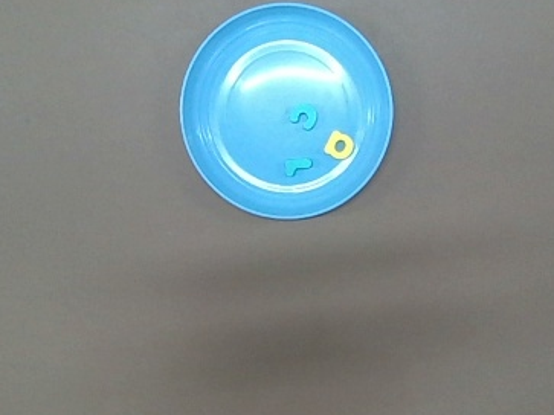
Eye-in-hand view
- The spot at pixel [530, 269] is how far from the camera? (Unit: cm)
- It's 58.2 cm away.
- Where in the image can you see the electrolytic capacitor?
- I can't spot any electrolytic capacitor.
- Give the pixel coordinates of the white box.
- I don't see any white box in this image.
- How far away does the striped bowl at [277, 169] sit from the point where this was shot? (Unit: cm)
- I can't answer that: there isn't a striped bowl in the photo.
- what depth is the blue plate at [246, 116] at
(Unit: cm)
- Around 57.3 cm.
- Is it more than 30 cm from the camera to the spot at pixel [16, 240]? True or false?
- true
